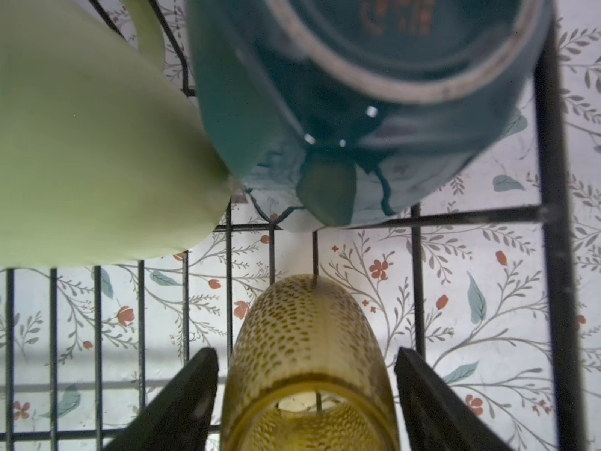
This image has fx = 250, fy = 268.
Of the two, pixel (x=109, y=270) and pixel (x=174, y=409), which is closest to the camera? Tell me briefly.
Pixel (x=174, y=409).
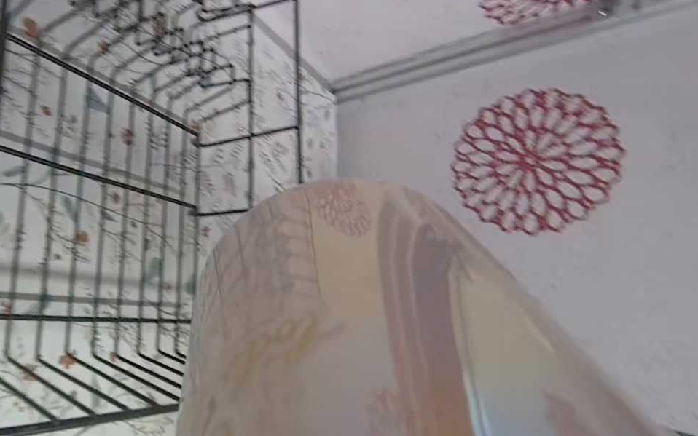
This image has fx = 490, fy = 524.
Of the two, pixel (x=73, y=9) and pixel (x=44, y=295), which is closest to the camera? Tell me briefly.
Pixel (x=44, y=295).
